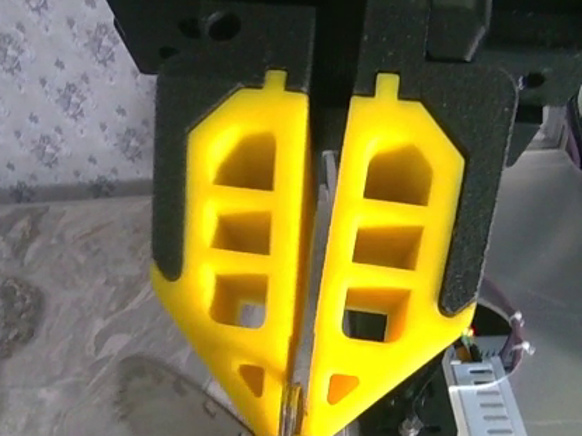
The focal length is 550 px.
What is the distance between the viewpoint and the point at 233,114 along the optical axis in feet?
0.31

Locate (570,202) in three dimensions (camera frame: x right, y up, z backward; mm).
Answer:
(297, 16, -598)

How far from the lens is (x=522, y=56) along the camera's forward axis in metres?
0.12

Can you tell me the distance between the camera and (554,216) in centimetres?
58.2

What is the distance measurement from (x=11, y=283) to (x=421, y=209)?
570 millimetres

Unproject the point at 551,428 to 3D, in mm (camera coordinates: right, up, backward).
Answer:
(189, -152, -390)

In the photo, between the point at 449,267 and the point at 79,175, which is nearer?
the point at 449,267

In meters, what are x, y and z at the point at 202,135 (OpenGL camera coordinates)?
(-0.015, 0.014, -0.094)

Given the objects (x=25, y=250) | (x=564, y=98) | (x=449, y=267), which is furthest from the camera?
(x=25, y=250)

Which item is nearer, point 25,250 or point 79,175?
point 25,250

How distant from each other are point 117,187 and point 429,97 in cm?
71.5

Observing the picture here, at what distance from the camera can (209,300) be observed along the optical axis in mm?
95

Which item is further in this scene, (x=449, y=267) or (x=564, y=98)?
(x=564, y=98)

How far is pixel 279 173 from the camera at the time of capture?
0.09 meters

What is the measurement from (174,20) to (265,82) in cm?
3.1

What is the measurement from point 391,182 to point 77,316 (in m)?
0.48

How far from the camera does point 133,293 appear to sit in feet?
1.76

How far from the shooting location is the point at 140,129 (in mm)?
705

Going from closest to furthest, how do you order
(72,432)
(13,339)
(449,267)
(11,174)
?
(449,267), (72,432), (13,339), (11,174)

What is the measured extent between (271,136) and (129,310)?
46.1 centimetres

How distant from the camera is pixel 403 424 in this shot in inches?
15.24

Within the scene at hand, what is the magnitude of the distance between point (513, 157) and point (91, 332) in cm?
44.6

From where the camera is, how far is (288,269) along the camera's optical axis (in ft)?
0.30
